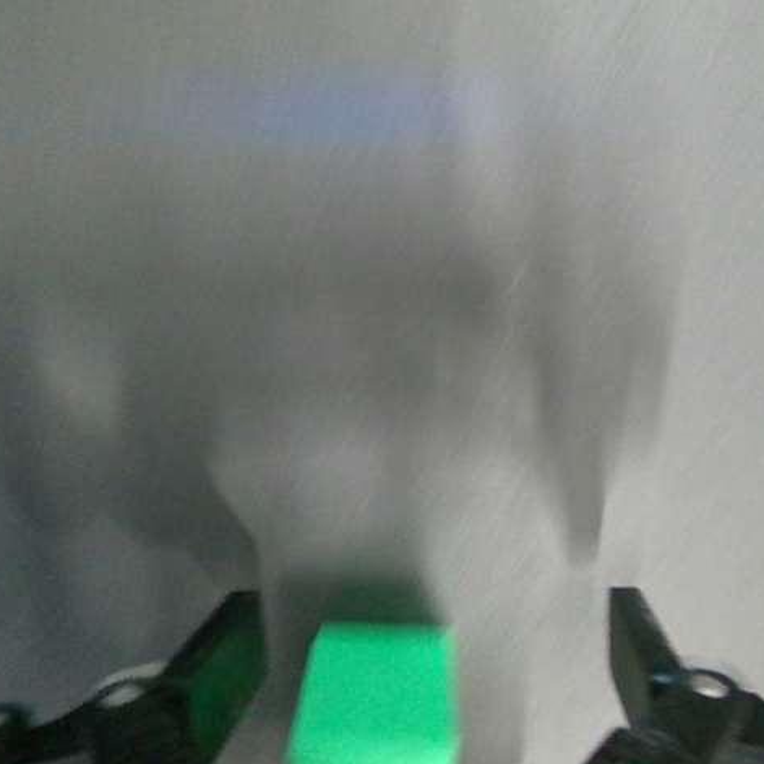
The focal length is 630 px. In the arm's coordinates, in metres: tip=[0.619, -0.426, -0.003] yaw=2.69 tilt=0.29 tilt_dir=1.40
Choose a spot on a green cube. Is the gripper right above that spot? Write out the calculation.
Green cube: pixel (375, 698)
Spot straight below the gripper: (437, 633)
Error right in the picture ~ -0.013 m
Error up in the picture ~ 0.007 m (measured in the arm's xy plane; from this camera angle, the point appears below the landing spot)
Picture right, in the arm's axes = (cos(yaw), sin(yaw)) = (cos(2.69), sin(2.69)) = (-0.900, 0.436)
Picture up, in the arm's axes = (-sin(yaw), cos(yaw)) = (-0.436, -0.900)
Move = error right * picture right + error up * picture up = -0.013 * (-0.900, 0.436) + 0.007 * (-0.436, -0.900) = (0.009, -0.012) m
New position = tip + move = (0.619, -0.426) + (0.009, -0.012) = (0.628, -0.438) m
Length of the move = sqrt(0.009**2 + (-0.012)**2) = 0.015 m
Lined up (within 0.02 m)? 0.015 < 0.02, so yes
